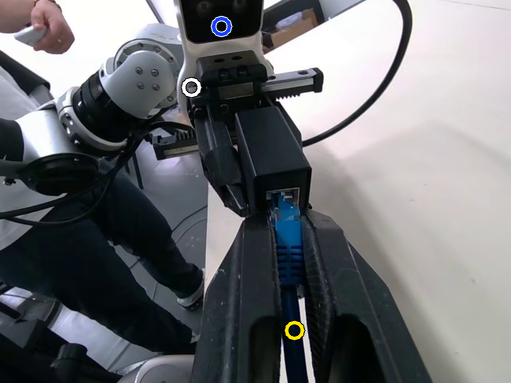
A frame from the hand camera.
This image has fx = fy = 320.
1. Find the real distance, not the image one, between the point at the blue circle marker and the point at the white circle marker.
3.3 cm
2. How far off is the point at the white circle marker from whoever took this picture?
16.5 cm
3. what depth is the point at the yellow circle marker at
7.4 cm
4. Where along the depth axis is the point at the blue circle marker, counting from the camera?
15.2 cm
